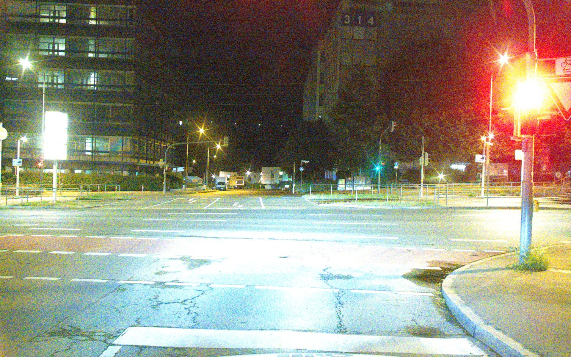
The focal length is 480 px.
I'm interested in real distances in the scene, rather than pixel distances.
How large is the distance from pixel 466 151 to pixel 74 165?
45829mm

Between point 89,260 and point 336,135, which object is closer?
point 89,260

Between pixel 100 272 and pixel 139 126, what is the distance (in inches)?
2155

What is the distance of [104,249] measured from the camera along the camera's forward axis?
10.1m

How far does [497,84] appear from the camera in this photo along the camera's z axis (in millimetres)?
50449

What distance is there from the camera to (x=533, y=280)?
7.34 m

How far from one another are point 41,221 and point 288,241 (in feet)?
32.6

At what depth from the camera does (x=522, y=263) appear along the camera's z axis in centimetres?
872

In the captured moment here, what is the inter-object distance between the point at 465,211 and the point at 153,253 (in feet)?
52.5

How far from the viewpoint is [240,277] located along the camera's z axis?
25.3ft

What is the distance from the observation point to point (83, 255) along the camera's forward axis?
363 inches

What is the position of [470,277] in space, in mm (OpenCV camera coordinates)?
(2959, 1586, 7873)

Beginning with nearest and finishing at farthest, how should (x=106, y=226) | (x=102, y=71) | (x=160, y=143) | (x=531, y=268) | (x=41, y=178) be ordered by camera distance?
1. (x=531, y=268)
2. (x=106, y=226)
3. (x=41, y=178)
4. (x=102, y=71)
5. (x=160, y=143)

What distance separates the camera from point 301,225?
16.0 m

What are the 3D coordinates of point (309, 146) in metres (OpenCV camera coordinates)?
(2.29, -3.38, 58.07)

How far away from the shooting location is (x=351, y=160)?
53.1m

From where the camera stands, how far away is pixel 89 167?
59051 millimetres

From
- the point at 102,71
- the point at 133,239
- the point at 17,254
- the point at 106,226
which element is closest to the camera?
the point at 17,254

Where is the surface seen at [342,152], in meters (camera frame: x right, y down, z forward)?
(6.09, -2.57, 55.92)

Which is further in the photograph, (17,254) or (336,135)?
(336,135)

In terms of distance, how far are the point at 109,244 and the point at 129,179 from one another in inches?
1830

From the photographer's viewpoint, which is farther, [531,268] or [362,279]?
[531,268]

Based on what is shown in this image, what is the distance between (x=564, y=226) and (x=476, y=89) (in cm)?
3683
